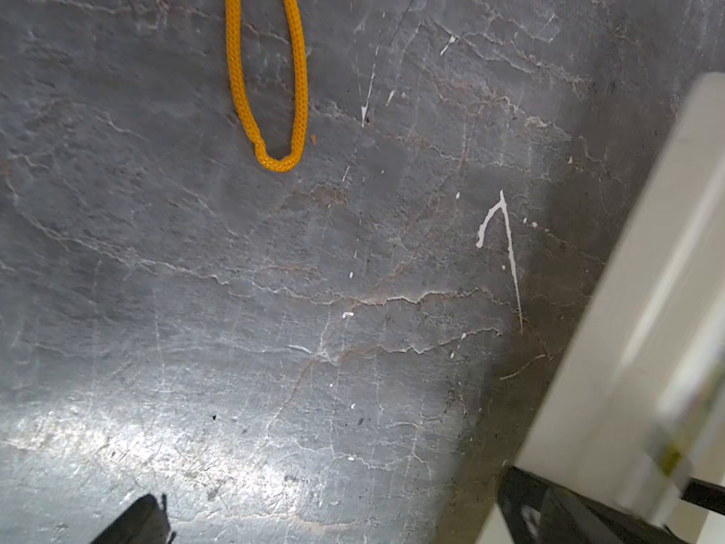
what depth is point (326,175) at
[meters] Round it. 0.15 meters
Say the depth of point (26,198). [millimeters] 113 millimeters
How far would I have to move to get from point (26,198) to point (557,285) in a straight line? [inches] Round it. 9 inches
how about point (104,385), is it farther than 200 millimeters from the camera no
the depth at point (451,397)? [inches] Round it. 8 inches
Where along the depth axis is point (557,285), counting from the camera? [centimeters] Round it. 23 centimeters
